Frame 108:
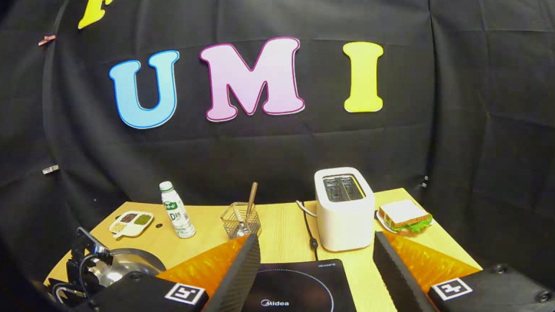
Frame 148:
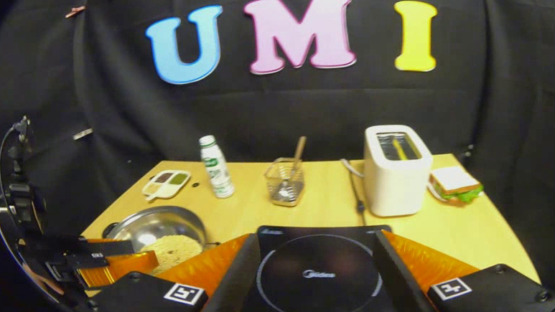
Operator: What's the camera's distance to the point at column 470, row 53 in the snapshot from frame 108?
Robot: 58.9 cm
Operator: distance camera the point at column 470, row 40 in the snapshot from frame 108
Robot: 56.5 cm
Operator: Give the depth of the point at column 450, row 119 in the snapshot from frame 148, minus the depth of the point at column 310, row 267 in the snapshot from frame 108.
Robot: 31.9 cm
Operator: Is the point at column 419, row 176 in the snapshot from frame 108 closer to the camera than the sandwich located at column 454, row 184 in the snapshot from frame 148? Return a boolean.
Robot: False
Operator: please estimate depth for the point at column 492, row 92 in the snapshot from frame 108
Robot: 54.8 cm
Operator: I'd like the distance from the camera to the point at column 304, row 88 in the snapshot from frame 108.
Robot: 81.9 cm
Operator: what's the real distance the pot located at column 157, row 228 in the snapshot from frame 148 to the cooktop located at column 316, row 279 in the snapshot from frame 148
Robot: 41.4 cm
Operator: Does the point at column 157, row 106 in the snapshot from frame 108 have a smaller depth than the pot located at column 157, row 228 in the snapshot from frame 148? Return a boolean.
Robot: False
